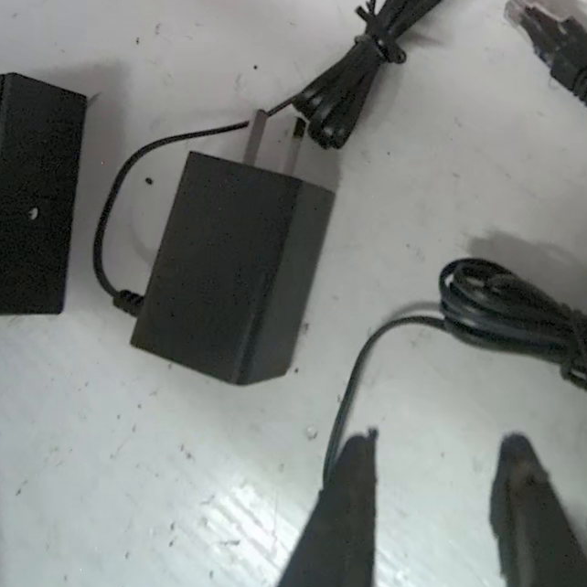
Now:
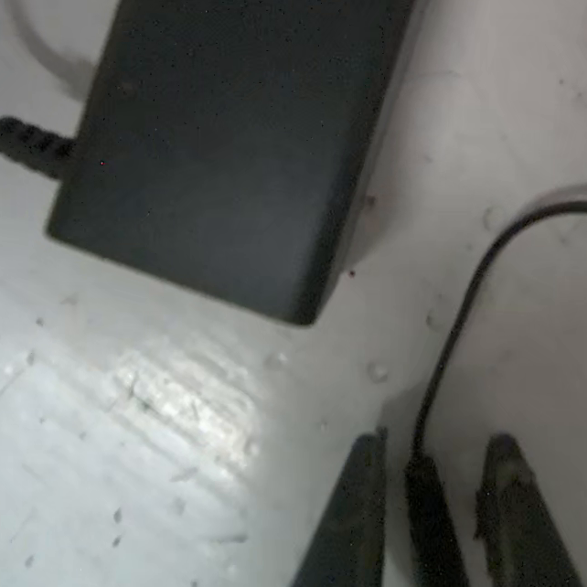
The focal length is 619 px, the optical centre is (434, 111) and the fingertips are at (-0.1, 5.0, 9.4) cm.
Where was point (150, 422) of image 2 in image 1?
[191, 467]
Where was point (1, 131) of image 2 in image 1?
[119, 296]
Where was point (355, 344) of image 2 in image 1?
[298, 414]
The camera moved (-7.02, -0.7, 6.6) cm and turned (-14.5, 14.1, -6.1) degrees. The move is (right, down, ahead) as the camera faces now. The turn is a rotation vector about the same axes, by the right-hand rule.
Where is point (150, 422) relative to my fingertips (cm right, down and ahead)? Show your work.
Match in image 1: (191, 467)
Lens distortion: small
Corrected for the turn = (191, 467) rotated by (14.5, -14.1, 6.1) degrees = (-1, 279)
Shift in x = -1 - 150 = -151 px
Pixels from centre = -1 - 434 = -435 px
Depth = (focal length · move right - pixels from centre · move ahead) / shift = (619 · (-7.02) - (-435) · 6.6) / (-151) = (-4345.38 - (-2871)) / (-151) = -1474.38 / (-151) = 9.8 cm
Right of the camera ≈ -4.5 cm
Down from the camera ≈ 4.6 cm
Offset = (right, down, depth) - fingertips = (-4.5, 4.6, 9.8) - (-0.1, 5.0, 9.4) = (-4.4, -0.4, 0.4) cm
Would the fingertips close on that exact spot? maybe
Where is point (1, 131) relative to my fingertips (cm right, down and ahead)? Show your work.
Match in image 1: (119, 296)
Lens distortion: small
Corrected for the turn = (119, 296) rotated by (14.5, -14.1, 6.1) degrees = (-100, 104)
Shift in x = -100 - 1 = -101 px
Pixels from centre = -100 - 434 = -534 px
Depth = (focal length · move right - pixels from centre · move ahead) / shift = (619 · (-7.02) - (-534) · 6.6) / (-101) = (-4345.38 - (-3524.4)) / (-101) = -820.98 / (-101) = 8.1 cm
Right of the camera = (x - centre x) · depth / focal length = (1 - 434) · 8.1 / 619 = -5.7 cm
Down from the camera = (y - centre y) · depth / focal length = (131 - 111) · 8.1 / 619 = 0.3 cm
Offset = (right, down, depth) - fingertips = (-5.7, 0.3, 8.1) - (-0.1, 5.0, 9.4) = (-5.6, -4.7, -1.3) cm
Would the fingertips close on that exact spot? no
